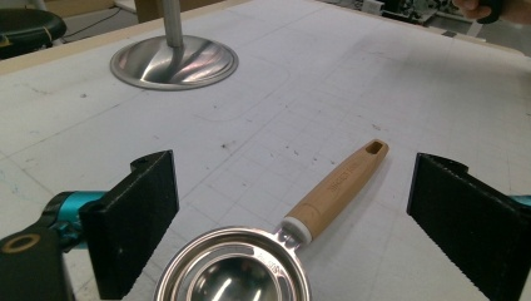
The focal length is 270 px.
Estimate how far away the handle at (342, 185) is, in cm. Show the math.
True size: about 2.1 cm
Edge pixels: (330, 174), (354, 196)
Size in pixels = sqrt((354 - 330)^2 + (196 - 174)^2) = 33 px
Depth = focal length * true size / size in pixels = 270 * 2.1 / 33 = 17.2 cm
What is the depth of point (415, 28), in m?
0.55
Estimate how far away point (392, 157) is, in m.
0.23
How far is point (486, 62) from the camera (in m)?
0.42
